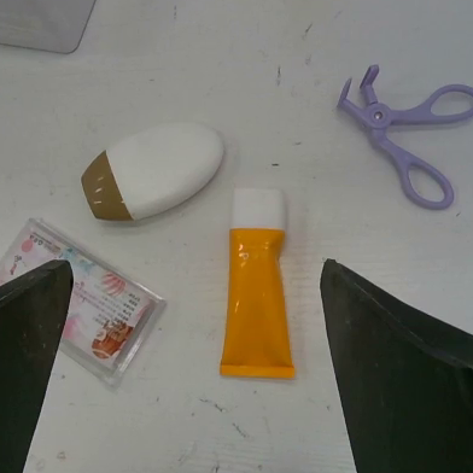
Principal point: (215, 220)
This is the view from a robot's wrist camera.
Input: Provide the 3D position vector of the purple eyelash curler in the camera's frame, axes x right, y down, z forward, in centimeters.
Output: (10.8, -6.9, 31.0)
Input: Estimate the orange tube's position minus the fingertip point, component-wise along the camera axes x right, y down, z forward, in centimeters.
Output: (3.3, 3.1, 13.5)
